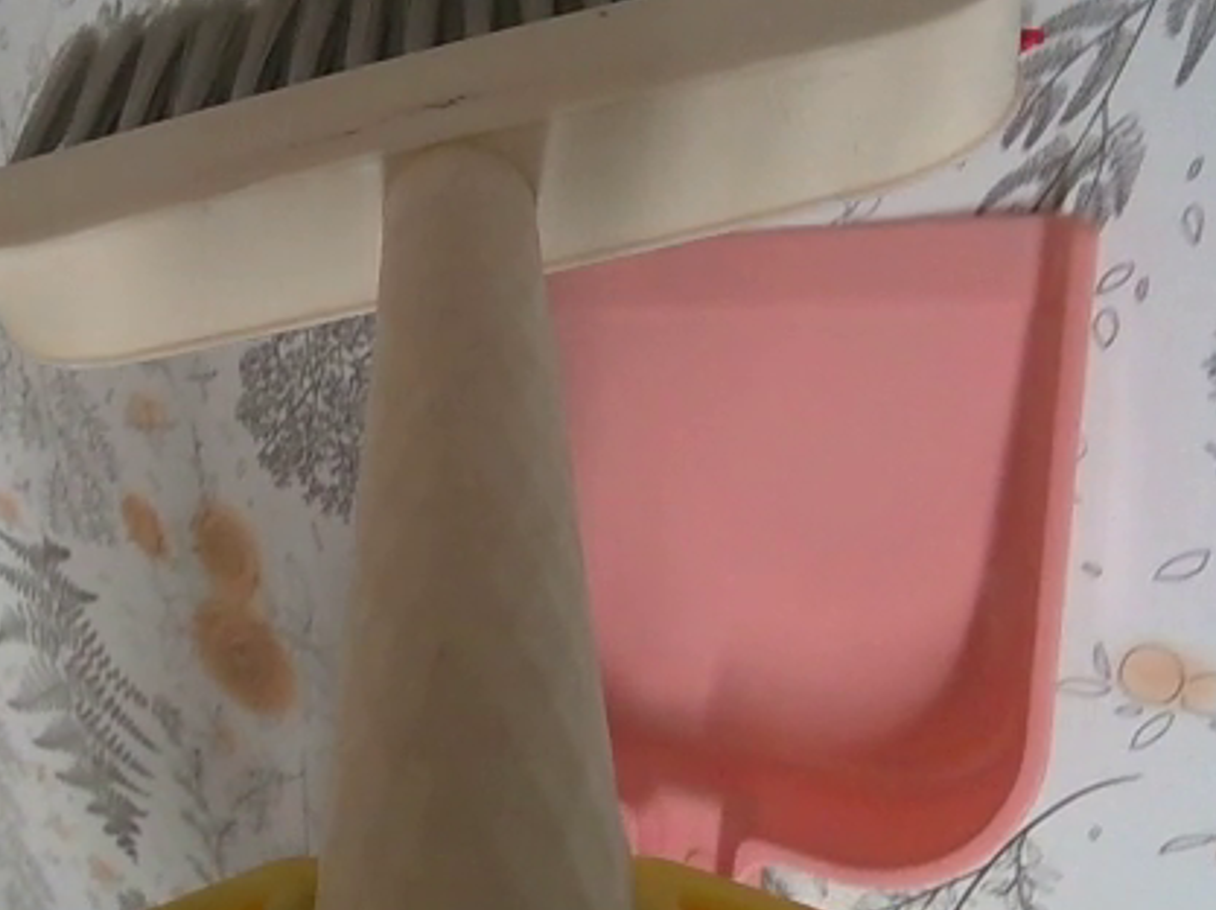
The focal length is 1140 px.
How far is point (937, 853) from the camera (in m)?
0.215
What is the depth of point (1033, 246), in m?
0.200
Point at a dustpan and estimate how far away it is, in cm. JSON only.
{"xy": [820, 421], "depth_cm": 23.6}
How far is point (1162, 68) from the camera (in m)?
0.179
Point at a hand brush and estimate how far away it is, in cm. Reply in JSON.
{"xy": [736, 36], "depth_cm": 14.1}
